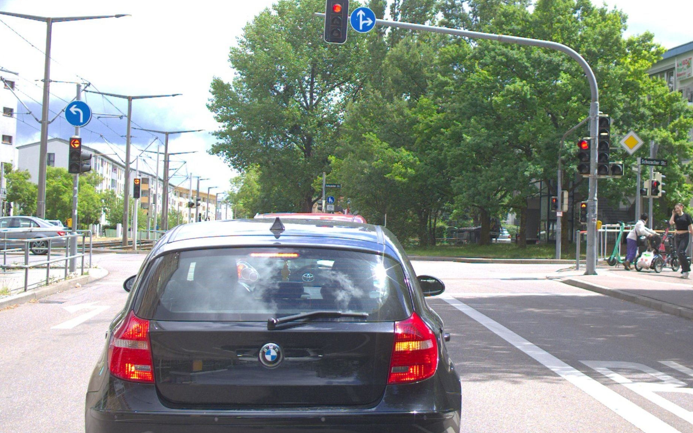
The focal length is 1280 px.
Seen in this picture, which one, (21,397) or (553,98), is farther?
(553,98)

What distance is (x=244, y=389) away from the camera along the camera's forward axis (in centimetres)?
525

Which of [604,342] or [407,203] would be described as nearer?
[604,342]

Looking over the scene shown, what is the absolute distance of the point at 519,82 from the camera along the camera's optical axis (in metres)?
60.3

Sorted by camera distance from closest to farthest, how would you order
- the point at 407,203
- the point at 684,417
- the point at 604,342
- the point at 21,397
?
the point at 684,417, the point at 21,397, the point at 604,342, the point at 407,203

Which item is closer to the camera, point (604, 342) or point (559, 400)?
point (559, 400)

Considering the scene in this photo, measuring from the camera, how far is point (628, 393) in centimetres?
1063

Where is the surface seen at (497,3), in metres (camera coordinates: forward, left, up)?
(69.28, -8.19, 11.47)

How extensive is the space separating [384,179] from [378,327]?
2553 inches

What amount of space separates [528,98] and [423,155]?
9.03 m

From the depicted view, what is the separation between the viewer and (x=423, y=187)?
6771cm

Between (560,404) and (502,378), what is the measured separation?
159 centimetres

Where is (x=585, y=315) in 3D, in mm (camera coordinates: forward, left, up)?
(18938, -3530, -1446)

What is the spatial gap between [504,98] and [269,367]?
2156 inches

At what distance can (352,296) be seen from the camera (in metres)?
5.87

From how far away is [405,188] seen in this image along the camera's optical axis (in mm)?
68748

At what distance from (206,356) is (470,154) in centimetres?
5379

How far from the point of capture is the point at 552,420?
9.26 meters

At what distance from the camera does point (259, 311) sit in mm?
5880

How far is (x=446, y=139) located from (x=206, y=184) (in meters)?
12.9

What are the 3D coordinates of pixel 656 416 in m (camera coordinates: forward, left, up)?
(9.52, -2.31, -1.48)

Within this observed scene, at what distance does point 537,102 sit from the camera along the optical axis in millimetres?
56591

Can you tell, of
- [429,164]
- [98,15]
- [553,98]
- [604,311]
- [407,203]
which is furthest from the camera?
[407,203]
